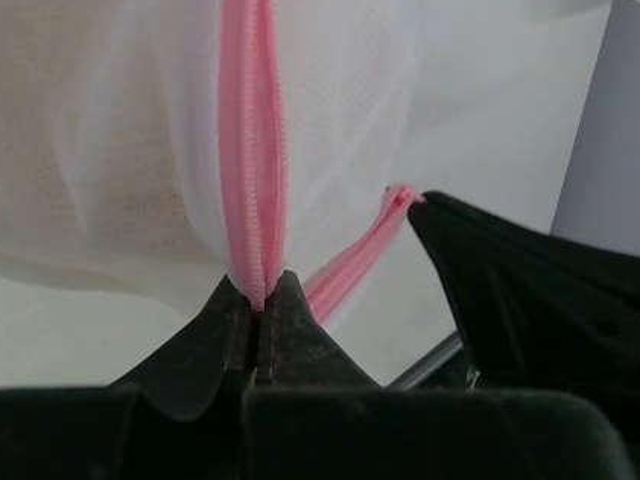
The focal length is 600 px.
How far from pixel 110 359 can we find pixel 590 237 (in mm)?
674

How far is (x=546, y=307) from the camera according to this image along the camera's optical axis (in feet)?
0.726

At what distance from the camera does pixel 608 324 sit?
0.687ft

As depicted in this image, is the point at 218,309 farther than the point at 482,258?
No

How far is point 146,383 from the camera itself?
0.076 m

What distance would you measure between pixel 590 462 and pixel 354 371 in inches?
2.05

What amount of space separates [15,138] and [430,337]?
487 millimetres

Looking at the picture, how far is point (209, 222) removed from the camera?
138mm

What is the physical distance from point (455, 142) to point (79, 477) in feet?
1.580

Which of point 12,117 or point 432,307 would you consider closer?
point 12,117

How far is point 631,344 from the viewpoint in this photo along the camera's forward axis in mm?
203

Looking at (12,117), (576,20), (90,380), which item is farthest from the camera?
(576,20)

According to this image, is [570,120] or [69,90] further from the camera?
[570,120]

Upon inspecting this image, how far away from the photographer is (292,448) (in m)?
0.032

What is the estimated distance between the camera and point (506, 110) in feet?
1.774

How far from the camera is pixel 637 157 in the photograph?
0.719 m

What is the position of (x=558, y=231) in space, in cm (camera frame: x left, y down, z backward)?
(-31.8, -1.2, -81.3)

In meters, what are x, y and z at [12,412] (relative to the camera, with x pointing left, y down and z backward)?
(0.017, 0.010, -0.033)

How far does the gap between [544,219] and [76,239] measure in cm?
64.8

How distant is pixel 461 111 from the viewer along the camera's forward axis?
477 millimetres

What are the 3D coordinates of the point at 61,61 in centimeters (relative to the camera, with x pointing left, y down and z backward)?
(9.3, -6.4, -20.5)

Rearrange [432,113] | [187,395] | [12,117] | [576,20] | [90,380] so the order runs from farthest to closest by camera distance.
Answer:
[576,20]
[432,113]
[90,380]
[12,117]
[187,395]

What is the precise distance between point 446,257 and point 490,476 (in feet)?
0.714
